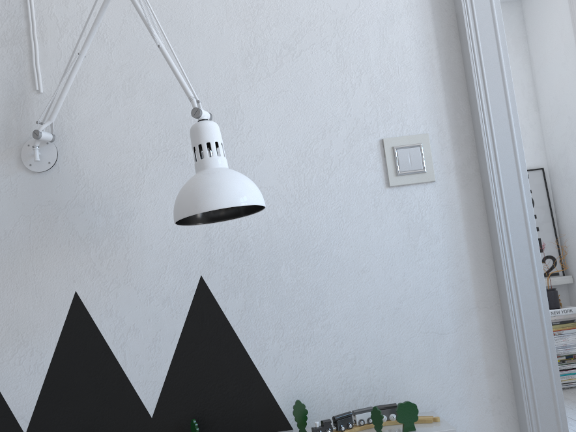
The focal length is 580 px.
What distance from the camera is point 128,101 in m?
1.51

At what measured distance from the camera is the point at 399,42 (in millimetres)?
1562

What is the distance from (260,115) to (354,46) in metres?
0.31

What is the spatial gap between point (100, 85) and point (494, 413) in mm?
1321

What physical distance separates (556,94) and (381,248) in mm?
3366

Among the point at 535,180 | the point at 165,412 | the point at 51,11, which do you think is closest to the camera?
the point at 165,412

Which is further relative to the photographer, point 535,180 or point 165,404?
point 535,180

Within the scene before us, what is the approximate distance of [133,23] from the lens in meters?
1.54

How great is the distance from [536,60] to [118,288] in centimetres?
404

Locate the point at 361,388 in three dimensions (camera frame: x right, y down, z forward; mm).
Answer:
(186, 436, 1457)

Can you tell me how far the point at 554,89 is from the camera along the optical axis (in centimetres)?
425

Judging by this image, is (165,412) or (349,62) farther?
(349,62)

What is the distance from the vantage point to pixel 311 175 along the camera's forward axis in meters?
1.51

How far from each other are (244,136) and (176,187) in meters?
0.22

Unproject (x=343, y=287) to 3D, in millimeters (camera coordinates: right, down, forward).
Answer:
(143, 184, 1483)

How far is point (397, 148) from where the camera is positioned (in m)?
1.52

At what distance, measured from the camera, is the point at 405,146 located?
152 centimetres

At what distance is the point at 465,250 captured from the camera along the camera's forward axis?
151 centimetres

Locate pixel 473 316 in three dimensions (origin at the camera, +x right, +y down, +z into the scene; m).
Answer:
(0.48, 0.26, 1.49)

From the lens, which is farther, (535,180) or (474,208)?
(535,180)

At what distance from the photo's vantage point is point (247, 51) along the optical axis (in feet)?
5.06

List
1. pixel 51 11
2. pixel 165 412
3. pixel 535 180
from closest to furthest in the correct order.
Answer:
1. pixel 165 412
2. pixel 51 11
3. pixel 535 180

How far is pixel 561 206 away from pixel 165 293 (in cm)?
371
